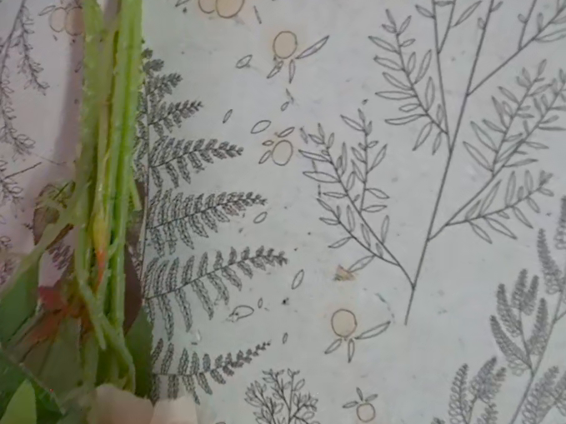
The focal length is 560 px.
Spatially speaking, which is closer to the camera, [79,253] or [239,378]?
[79,253]

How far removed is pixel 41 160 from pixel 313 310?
4.40 inches

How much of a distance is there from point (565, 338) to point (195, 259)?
111 millimetres

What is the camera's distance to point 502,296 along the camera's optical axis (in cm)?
19.0

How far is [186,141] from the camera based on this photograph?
194 millimetres

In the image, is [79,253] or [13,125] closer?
[79,253]

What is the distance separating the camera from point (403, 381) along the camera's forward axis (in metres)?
0.197

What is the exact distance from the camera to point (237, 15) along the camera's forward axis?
0.612 feet

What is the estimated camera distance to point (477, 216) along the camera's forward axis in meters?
0.188

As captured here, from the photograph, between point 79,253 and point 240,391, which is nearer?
point 79,253

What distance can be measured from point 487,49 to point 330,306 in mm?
88

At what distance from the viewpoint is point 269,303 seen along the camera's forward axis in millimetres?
198

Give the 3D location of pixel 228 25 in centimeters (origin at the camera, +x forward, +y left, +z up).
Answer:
(18.8, 1.9, 6.0)

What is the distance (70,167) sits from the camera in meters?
0.201

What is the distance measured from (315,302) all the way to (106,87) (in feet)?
0.318

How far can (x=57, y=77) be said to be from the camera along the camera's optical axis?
0.644ft

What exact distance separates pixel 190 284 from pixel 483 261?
9.2 centimetres

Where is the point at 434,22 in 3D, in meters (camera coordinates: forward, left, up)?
(0.182, -0.044, 0.054)

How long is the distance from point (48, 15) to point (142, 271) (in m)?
0.098

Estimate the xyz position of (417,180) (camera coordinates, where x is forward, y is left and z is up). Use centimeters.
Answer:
(18.8, -3.8, 1.0)

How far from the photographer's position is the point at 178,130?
0.194 m
